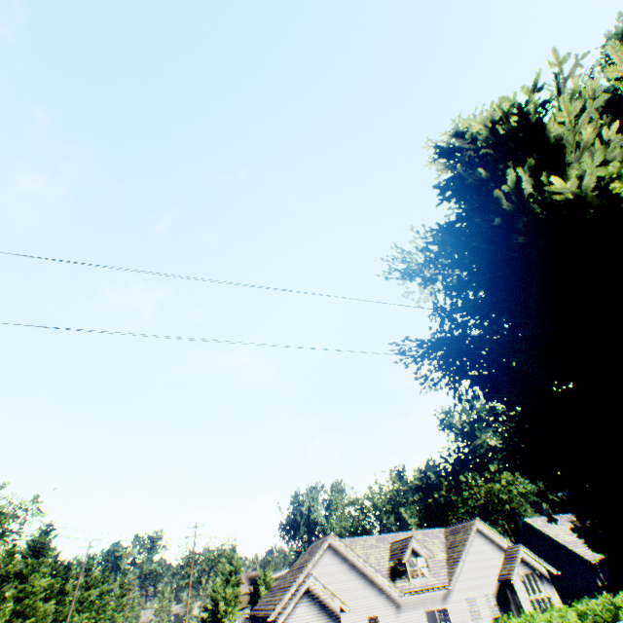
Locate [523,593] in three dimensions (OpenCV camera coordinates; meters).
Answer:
(17.88, 23.80, 26.31)

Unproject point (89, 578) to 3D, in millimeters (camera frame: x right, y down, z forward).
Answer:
(-32088, 38548, 44938)

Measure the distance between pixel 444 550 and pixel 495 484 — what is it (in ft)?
115

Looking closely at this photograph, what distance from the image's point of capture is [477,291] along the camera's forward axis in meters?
4.84

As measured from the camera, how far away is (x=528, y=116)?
4.14 meters

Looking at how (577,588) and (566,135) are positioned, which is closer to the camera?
(566,135)

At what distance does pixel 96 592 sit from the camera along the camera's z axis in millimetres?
47875

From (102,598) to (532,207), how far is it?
3046 inches

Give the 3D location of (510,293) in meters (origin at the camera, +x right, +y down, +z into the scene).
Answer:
(2.32, -0.21, 3.62)

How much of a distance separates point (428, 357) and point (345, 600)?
82.6 feet

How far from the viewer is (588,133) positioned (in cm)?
367

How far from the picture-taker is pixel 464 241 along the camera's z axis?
149 inches

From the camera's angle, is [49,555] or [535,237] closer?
[535,237]

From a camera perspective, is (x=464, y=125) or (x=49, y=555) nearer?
(x=464, y=125)

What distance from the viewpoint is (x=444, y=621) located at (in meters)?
24.0

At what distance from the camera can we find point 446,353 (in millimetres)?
8055

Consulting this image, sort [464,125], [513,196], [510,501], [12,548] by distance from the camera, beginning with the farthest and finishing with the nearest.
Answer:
[510,501] > [12,548] > [464,125] > [513,196]

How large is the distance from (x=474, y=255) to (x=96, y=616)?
76486mm

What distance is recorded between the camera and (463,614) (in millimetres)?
25094

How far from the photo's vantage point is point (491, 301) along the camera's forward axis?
4.05 meters

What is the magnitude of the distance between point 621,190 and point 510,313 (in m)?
1.64

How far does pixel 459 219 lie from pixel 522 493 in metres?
86.1

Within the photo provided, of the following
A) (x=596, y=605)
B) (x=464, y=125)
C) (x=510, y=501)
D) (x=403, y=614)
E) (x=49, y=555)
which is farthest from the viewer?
(x=510, y=501)
